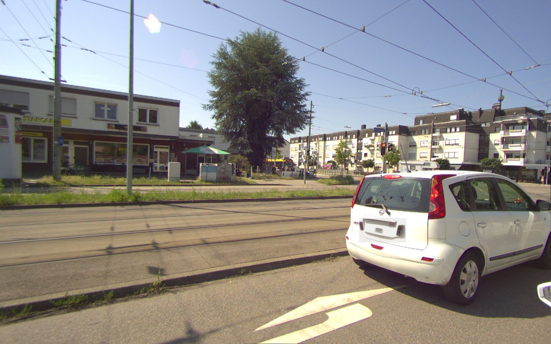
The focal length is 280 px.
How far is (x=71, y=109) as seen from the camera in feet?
74.3

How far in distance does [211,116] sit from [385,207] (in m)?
37.5

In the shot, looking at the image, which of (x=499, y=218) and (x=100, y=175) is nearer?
(x=499, y=218)

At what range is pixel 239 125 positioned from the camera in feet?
132

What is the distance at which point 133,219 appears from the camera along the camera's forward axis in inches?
274

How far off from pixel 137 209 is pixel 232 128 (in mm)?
30523

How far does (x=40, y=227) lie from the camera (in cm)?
592

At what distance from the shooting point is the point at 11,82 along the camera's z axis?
67.9 feet

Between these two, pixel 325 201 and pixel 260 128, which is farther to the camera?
pixel 260 128

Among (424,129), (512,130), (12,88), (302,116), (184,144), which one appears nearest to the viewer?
(12,88)

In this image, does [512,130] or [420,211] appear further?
[512,130]

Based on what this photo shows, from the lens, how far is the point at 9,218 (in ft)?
21.9

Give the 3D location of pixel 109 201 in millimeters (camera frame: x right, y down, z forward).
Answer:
(-5438, 856, 9126)

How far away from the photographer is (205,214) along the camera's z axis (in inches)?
316

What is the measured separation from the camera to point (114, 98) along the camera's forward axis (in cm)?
2399

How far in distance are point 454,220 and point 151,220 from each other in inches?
250

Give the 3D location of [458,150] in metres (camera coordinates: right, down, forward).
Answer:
(39.87, -5.10, 62.29)

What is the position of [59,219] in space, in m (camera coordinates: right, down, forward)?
(-5.28, 1.06, 6.84)

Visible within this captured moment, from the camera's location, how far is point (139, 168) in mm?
22523

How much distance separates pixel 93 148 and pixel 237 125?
1845 cm

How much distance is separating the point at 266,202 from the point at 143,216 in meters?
4.93

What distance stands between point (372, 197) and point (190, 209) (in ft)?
20.3

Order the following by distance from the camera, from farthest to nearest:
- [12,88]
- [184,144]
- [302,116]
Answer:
1. [302,116]
2. [184,144]
3. [12,88]
